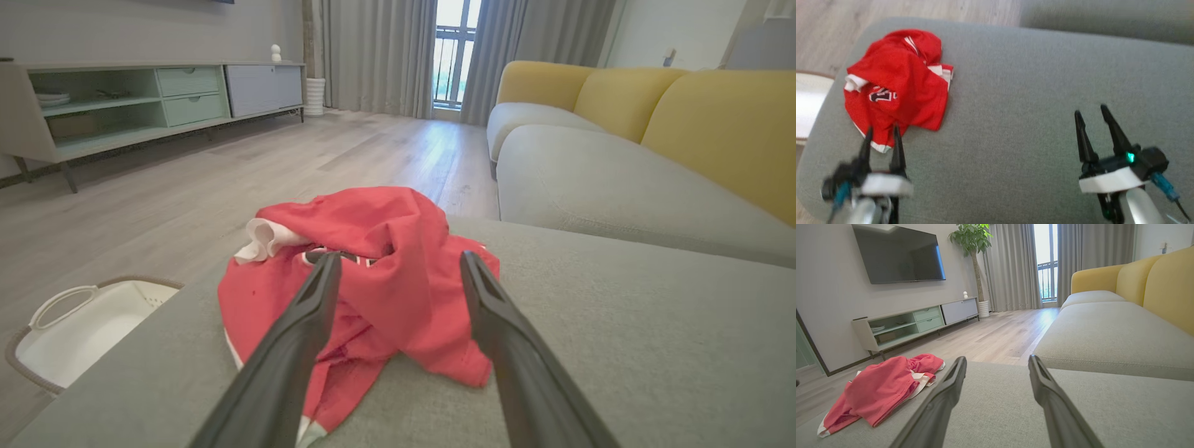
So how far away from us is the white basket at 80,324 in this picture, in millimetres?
540 mm.
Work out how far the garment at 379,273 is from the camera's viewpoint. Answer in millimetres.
189 mm.
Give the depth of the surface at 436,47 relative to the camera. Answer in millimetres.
3362 mm.
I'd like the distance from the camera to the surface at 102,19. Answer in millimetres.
1454 mm.
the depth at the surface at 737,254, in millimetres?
525 mm.
